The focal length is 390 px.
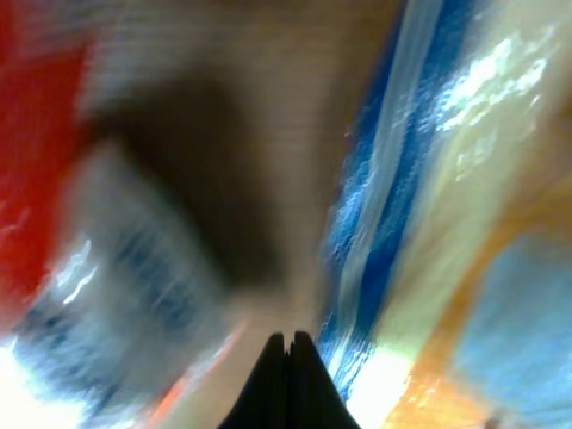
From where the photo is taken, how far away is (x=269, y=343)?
8.7 centimetres

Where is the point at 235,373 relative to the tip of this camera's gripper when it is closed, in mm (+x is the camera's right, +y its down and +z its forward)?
(-16, 14, 20)

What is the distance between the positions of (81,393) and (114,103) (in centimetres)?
5.2

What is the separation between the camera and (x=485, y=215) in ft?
0.250

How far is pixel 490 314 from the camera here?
0.292 feet

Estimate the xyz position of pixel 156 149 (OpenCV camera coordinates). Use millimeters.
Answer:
(-24, -12, 73)

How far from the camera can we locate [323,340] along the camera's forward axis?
98 mm

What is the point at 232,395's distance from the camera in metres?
0.124

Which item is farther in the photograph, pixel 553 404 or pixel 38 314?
pixel 553 404

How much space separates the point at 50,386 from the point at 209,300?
0.033 m

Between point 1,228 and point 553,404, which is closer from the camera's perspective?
point 1,228

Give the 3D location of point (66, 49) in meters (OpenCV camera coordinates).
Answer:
(-0.035, -0.026, 0.062)

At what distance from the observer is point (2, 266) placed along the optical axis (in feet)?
0.210

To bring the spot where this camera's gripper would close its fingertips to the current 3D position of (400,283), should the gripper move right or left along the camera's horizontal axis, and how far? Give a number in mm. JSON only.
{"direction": "right", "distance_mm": 25}

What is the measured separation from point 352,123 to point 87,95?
46 millimetres

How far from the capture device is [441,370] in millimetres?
100

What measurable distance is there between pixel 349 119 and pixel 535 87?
0.030 m

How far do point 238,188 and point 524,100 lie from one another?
0.053 meters

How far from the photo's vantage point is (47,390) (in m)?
0.066

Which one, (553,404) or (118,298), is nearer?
(118,298)

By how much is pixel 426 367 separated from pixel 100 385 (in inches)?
3.03

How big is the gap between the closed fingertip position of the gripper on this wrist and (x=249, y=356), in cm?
1.9

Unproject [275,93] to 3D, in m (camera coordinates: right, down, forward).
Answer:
(-0.002, -0.020, 0.064)

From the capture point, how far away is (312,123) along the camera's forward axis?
6.7 centimetres

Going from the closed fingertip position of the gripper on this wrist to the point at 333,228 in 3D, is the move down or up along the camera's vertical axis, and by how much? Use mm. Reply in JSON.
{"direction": "up", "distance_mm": 31}
